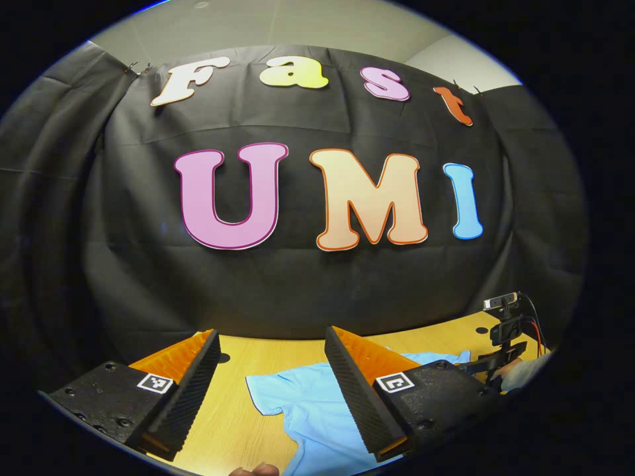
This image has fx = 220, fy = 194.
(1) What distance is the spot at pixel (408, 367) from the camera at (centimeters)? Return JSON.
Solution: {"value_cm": 8.5}
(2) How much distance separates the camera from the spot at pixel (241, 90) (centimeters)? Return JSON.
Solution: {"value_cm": 50.9}
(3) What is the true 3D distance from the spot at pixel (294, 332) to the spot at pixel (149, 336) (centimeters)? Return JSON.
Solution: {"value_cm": 46.3}
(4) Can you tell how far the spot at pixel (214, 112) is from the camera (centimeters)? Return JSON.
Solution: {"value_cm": 49.4}
